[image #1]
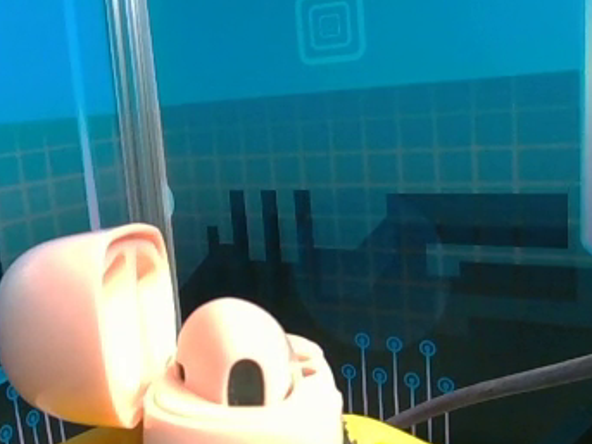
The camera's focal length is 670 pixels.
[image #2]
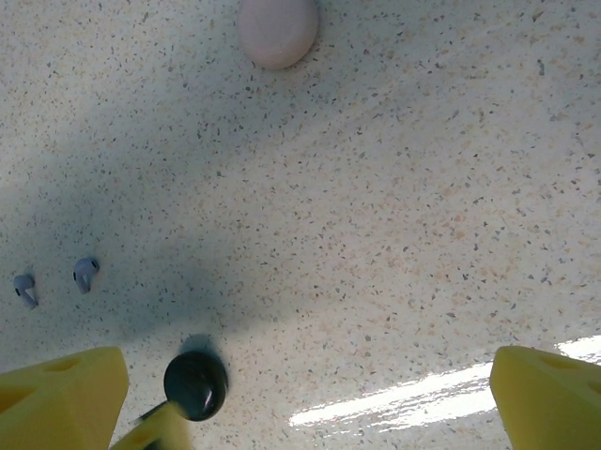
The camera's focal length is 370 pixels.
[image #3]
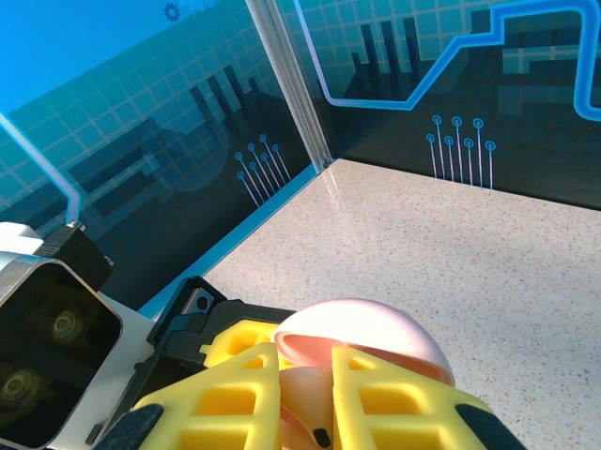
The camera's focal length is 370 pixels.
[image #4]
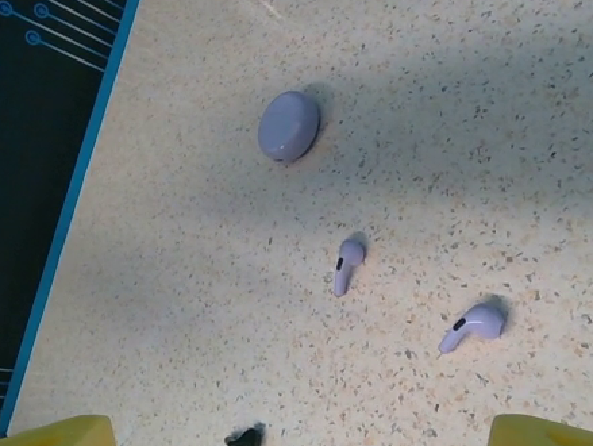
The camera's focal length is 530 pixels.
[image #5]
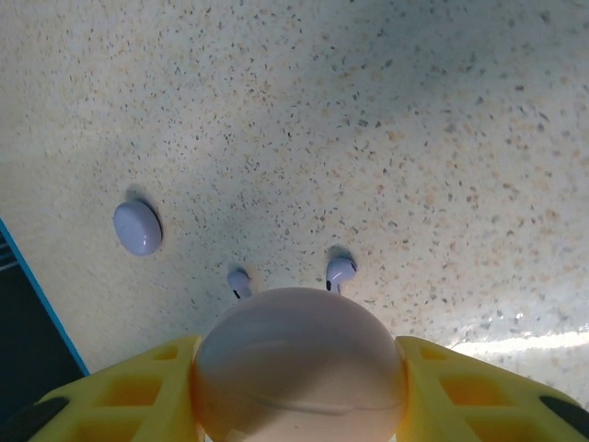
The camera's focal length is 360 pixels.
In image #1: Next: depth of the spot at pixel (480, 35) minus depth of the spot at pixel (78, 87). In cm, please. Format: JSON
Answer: {"value_cm": -11.6}
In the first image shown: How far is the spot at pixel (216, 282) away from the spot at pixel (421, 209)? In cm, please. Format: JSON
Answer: {"value_cm": 27.9}
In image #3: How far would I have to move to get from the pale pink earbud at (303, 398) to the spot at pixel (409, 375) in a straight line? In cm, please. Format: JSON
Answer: {"value_cm": 2.8}
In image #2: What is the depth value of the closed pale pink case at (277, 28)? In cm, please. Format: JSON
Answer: {"value_cm": 20.4}
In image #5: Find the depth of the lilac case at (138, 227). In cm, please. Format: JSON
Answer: {"value_cm": 29.2}
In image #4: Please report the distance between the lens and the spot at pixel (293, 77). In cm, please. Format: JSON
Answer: {"value_cm": 39.7}
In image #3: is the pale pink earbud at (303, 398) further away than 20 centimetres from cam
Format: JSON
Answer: {"value": false}
